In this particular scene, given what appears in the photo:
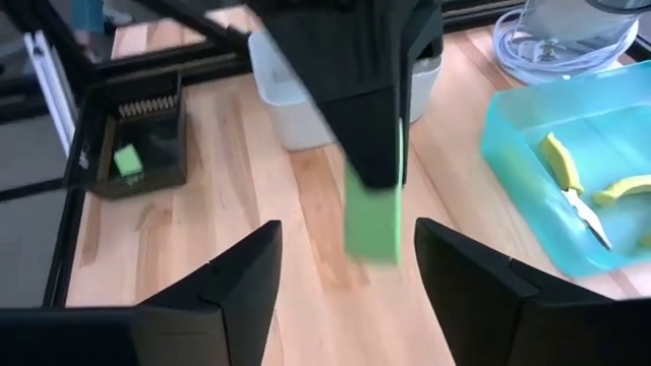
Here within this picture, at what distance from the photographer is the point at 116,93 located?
1.316 feet

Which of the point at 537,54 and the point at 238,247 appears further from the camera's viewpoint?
the point at 537,54

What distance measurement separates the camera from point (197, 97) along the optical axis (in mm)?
451

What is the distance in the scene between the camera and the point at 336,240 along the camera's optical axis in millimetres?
323

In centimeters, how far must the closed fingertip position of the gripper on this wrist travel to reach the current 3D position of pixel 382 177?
2.4

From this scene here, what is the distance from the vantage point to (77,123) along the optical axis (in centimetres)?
35.6

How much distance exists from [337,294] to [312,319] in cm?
3.0

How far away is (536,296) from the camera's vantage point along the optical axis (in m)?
0.061

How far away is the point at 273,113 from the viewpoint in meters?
0.333

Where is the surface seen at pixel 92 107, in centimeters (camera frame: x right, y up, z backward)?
(-26.9, 8.6, -38.2)

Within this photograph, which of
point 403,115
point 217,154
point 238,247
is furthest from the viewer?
point 217,154

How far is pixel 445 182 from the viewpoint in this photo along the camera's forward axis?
354 mm

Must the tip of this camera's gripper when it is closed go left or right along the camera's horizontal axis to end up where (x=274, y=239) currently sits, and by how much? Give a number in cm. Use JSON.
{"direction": "left", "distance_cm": 2.4}

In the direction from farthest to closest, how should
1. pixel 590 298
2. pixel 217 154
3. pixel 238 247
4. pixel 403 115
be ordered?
pixel 217 154, pixel 403 115, pixel 238 247, pixel 590 298

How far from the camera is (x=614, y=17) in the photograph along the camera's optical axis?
1.091 ft

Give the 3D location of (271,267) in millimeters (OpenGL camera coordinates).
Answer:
(-14, -23, -89)

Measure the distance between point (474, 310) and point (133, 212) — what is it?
1.187 feet

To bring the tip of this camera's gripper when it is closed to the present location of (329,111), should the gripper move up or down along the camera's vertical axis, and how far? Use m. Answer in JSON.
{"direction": "up", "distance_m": 0.042}

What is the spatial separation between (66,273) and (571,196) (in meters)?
0.494

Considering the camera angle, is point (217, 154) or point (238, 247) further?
point (217, 154)

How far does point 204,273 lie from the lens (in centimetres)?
7.0

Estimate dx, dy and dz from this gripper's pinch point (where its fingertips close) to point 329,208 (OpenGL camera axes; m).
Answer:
(-0.004, -0.010, -0.234)

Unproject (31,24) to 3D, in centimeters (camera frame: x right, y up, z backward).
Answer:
(-31.6, 16.9, -35.7)

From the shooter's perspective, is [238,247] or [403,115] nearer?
[238,247]

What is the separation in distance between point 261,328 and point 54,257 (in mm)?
352

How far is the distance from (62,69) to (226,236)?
0.286 meters

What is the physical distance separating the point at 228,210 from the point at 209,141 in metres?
0.105
